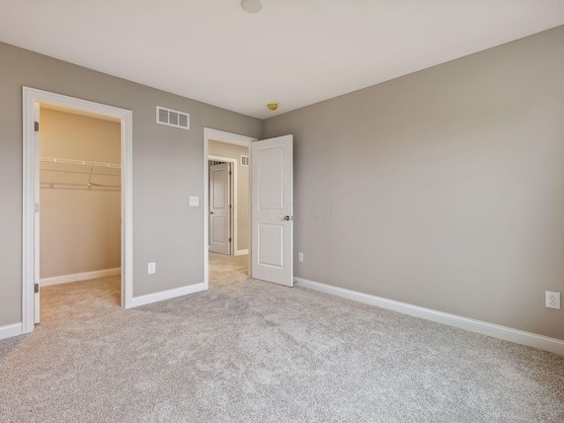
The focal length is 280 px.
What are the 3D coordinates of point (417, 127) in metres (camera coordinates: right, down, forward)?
(1.39, -0.85, 2.86)

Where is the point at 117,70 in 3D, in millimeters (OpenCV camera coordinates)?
(-1686, -1445, 2990)

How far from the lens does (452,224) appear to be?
2.63m

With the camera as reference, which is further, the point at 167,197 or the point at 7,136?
the point at 167,197

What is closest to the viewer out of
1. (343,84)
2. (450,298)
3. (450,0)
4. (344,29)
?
(450,0)

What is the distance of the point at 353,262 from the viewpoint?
11.3 feet

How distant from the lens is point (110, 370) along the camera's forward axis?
198cm

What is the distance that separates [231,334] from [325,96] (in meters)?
2.94

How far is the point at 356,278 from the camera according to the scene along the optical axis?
11.2 feet

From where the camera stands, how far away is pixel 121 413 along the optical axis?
1560mm

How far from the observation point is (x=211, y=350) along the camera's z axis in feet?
7.31

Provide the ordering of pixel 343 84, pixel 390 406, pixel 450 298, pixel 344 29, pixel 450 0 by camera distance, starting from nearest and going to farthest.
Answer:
pixel 390 406, pixel 450 0, pixel 344 29, pixel 450 298, pixel 343 84

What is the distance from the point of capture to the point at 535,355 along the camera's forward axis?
2.07 meters

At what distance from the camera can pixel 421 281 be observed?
285cm

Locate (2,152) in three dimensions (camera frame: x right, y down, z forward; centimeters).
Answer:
(-236, -50, 250)

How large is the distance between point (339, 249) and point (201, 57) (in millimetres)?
2579

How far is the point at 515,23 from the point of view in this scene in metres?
2.06

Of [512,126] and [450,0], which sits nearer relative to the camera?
[450,0]

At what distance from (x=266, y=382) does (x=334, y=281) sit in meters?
2.01

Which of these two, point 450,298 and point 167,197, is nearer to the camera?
point 450,298

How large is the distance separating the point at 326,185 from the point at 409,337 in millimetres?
2011

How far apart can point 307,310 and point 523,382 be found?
71.3 inches

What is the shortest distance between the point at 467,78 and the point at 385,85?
0.82m
